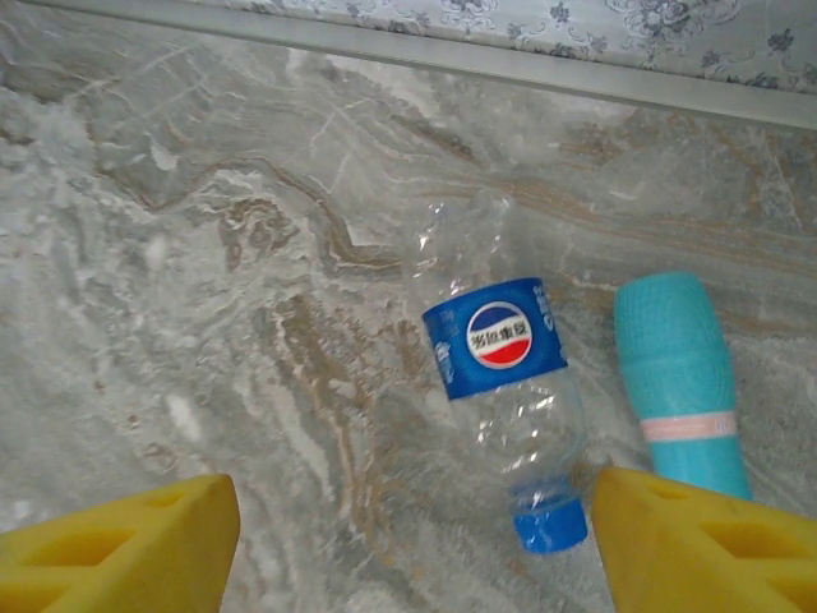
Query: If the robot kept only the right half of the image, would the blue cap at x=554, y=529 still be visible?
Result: yes
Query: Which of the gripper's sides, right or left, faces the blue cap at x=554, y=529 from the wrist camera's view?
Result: right
